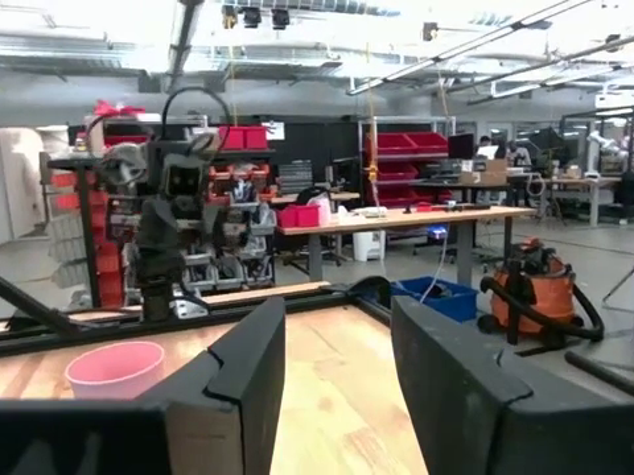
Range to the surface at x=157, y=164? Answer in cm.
Approximately 57.5 centimeters.
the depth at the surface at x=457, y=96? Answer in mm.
Looks like 5347 millimeters.
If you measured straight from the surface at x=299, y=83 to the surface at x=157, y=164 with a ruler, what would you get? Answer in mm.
Around 4713 millimeters.
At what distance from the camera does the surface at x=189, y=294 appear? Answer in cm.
Roughly 81.7 centimeters.
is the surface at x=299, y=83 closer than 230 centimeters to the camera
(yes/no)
No.
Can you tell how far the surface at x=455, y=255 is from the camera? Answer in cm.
The surface at x=455, y=255 sits about 372.9 centimeters away.
